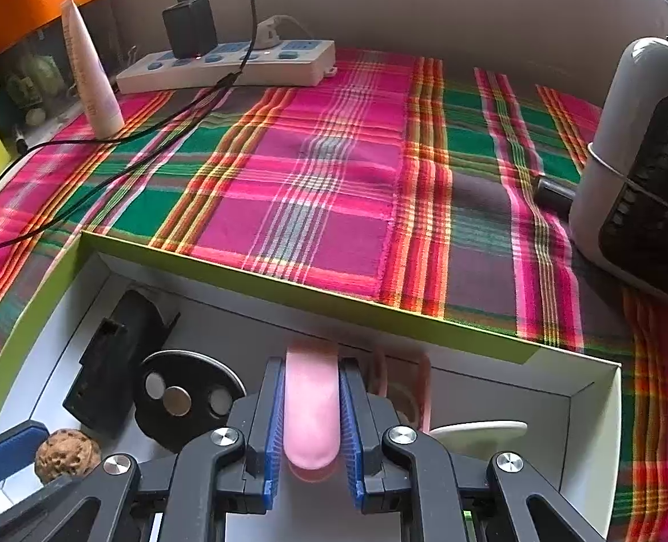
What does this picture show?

It shows a robotic gripper with a pink object between its jaws, above an open box of small items on a brightly coloured plaid cloth.

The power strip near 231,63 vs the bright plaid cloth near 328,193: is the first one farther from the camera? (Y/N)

Y.

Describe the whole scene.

A gripper with blue-lined jaws is over a shallow white box with a green rim, with a smooth pink object between its jaws. Around it are a walnut, a black object, a dark rounded piece with circular spots and a few other small items. Behind the box, a colourful plaid cloth covers the surface, with a white power strip, black cables, a tapered tube and a rounded grey device on it.

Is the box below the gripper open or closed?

Open at the top

